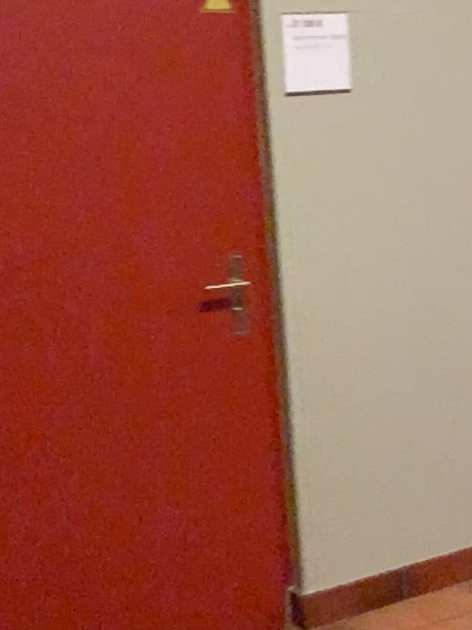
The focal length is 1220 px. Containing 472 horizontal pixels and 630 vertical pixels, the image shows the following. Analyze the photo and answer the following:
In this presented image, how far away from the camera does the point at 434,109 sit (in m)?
3.52

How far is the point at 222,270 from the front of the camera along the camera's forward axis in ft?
10.8

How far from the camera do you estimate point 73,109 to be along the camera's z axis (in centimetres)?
303

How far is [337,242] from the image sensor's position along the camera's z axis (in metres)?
3.41

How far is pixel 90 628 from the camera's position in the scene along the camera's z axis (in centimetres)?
320

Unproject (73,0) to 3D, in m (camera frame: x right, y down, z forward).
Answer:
(-0.40, -0.77, 3.00)

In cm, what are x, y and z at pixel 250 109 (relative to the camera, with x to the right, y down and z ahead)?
(4, -55, 325)

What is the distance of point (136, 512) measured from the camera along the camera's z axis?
127 inches

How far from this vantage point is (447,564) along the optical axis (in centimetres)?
371

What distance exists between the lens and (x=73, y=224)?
306cm

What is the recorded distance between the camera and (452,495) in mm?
3693

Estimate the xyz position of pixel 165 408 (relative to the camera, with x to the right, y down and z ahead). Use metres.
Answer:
(-0.18, 0.25, 3.24)
